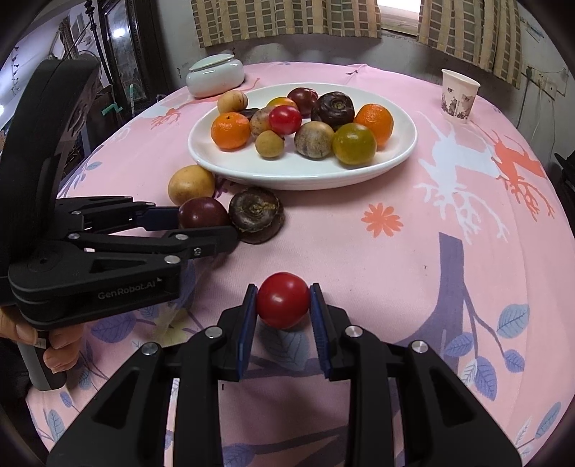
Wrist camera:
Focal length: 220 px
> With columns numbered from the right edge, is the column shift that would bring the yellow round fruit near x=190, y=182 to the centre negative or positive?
Negative
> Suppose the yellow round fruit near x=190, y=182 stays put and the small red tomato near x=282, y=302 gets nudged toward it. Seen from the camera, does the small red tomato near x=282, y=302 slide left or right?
Left
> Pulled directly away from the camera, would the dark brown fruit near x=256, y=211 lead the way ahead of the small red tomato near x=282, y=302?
Yes
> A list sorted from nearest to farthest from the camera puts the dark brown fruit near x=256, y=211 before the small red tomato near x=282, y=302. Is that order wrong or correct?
Wrong
